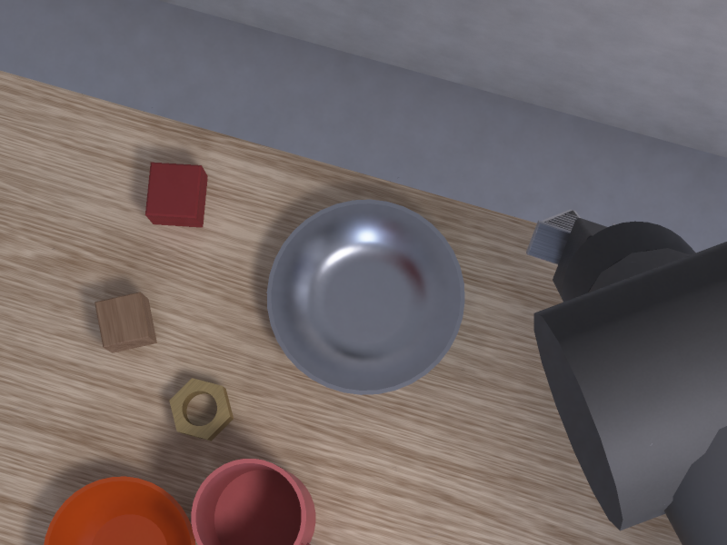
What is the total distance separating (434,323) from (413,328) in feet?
0.059

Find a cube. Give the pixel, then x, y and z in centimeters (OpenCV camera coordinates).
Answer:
(125,322), at (-16.6, 3.5, 101.1)

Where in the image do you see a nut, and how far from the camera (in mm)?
[185,398], 1013 mm

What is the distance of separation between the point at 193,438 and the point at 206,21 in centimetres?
102.1

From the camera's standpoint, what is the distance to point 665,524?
1.005 metres

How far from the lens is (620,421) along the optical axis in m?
0.537

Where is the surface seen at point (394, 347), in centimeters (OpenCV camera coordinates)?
(2.2, 5.3, 103.0)

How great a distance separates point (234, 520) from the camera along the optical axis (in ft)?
3.321

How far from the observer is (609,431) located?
0.537 meters

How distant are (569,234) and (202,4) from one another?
125.0 cm

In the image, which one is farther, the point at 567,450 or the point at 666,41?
the point at 666,41

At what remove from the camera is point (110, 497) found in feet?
3.297

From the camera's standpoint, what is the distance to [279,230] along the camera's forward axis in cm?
105.3

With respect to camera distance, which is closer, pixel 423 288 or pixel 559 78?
pixel 423 288

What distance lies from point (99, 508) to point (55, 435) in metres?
0.064

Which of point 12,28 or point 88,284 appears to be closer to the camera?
point 88,284

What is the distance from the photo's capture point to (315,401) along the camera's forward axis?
1.029 meters

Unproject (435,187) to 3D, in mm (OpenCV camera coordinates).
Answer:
(94, -110, 1885)

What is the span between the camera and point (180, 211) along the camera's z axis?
102.3 centimetres
